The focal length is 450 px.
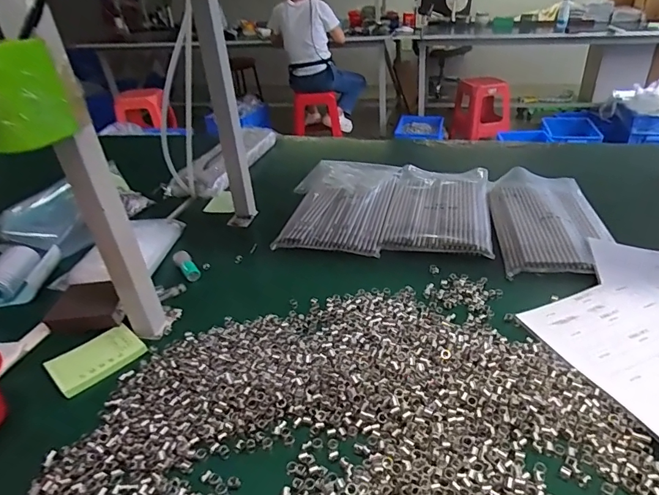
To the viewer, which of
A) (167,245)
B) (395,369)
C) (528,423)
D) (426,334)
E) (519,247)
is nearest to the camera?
(528,423)

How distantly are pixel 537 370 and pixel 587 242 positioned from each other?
0.323 meters

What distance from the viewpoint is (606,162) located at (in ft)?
3.659

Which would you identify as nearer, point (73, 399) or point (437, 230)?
point (73, 399)

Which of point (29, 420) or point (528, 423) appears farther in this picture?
point (29, 420)

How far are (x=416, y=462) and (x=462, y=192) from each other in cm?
60.1

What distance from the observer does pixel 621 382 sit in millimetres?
454

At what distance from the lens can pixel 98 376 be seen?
57.3 cm

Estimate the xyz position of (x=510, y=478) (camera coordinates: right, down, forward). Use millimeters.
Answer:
(162, 207, 391)

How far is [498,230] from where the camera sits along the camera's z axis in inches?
29.82

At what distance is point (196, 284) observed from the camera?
73.0 centimetres

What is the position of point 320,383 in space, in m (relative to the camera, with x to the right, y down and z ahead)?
(-0.008, 0.149, 0.497)

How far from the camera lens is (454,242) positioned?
741mm

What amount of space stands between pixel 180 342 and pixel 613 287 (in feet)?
1.946

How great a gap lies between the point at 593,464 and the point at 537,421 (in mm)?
59

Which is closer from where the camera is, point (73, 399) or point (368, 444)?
point (368, 444)

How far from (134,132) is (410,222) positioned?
5.250ft

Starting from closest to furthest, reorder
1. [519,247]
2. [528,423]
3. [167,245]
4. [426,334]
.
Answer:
[528,423], [426,334], [519,247], [167,245]

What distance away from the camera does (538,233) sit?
0.736 metres

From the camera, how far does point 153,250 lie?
2.565 feet

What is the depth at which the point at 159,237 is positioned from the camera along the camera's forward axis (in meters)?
0.818

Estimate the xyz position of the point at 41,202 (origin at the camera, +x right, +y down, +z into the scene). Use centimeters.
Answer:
(-55.4, -8.7, 92.1)

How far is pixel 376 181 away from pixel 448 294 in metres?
0.394
